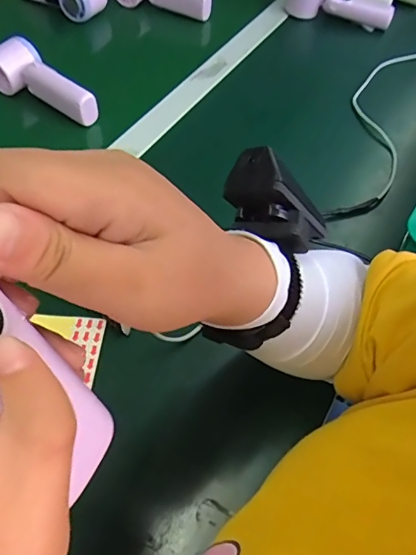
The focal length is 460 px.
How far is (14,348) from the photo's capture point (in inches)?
4.50

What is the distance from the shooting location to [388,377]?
0.27 m

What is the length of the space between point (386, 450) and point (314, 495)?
0.141 ft

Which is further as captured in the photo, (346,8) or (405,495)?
(346,8)

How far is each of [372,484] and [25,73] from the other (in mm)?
575

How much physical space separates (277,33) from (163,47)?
0.658 feet

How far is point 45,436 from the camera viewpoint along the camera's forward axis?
0.353 ft

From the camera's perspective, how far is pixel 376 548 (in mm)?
203

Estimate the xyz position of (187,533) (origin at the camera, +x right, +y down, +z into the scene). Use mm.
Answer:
(-14, 171, 321)

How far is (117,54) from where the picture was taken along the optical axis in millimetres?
788

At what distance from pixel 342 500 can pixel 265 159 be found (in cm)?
16.8

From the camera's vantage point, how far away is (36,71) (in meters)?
0.55

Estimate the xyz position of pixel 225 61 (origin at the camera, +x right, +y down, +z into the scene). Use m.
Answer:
(0.026, -0.322, 0.670)

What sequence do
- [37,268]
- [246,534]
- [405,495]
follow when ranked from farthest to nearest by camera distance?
[246,534] → [405,495] → [37,268]

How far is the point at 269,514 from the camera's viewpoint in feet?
0.83

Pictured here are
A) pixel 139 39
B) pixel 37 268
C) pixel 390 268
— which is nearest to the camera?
pixel 37 268

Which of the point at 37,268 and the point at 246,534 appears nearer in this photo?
the point at 37,268

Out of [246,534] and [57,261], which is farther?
[246,534]

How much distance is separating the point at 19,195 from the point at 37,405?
0.06m

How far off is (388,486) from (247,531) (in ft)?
0.28

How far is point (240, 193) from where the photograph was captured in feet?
0.78

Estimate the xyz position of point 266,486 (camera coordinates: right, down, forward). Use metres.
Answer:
(0.034, 0.121, 0.276)

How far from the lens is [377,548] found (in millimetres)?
203
